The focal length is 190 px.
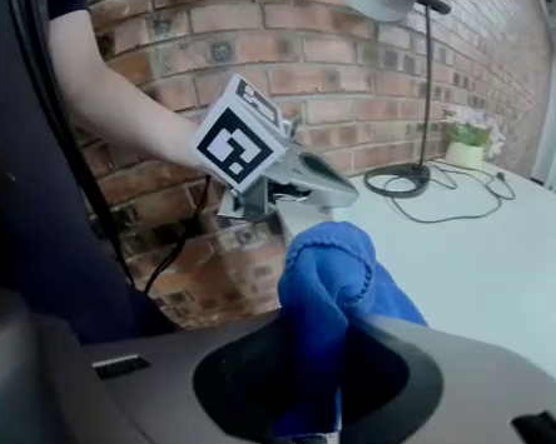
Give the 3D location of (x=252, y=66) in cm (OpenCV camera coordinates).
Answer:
(-5.7, -26.0, 27.0)

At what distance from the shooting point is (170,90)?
0.854 ft

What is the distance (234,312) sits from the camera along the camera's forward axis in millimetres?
572

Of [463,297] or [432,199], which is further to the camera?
[432,199]

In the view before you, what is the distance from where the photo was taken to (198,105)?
28.5cm

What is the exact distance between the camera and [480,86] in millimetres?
364

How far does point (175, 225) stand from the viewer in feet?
1.26

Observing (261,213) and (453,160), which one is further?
(453,160)

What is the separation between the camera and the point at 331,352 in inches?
3.24

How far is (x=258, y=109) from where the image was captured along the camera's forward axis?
0.15 metres

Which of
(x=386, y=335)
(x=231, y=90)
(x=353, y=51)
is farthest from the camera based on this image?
(x=353, y=51)

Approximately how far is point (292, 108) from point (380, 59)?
0.24m

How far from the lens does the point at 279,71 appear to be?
0.28 meters

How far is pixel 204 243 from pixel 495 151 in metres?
0.87

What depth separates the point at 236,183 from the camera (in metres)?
0.18

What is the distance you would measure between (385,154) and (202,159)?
0.46 metres

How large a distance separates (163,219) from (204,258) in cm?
12.8

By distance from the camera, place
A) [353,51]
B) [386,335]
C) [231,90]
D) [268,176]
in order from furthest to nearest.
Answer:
1. [353,51]
2. [268,176]
3. [231,90]
4. [386,335]

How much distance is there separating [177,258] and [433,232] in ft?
1.68

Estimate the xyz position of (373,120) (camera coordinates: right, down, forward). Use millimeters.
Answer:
(219, -244, 372)

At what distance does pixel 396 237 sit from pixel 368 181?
203mm

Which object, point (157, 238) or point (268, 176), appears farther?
point (157, 238)

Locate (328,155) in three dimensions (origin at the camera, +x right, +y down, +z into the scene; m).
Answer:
(0.109, -0.149, 0.395)
